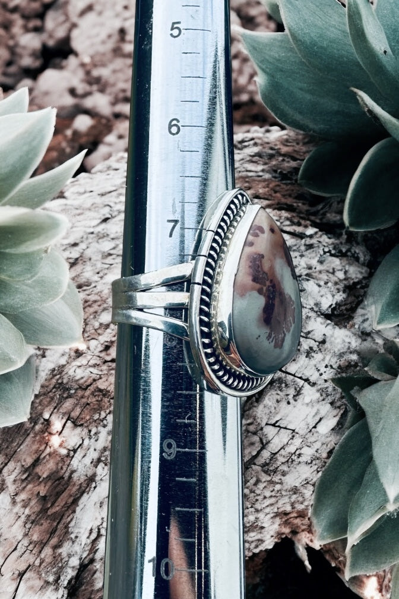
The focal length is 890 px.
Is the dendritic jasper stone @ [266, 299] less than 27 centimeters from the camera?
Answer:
Yes.
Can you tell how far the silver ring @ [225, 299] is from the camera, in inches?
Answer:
4.8 inches.
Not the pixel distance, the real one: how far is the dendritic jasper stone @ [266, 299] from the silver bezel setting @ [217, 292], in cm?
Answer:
0.7 centimeters.
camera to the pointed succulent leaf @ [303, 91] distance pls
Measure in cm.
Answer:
14.3 centimeters.
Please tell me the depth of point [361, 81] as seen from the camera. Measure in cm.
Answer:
13.8 centimeters.
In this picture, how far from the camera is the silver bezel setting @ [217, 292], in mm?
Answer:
124 millimeters.
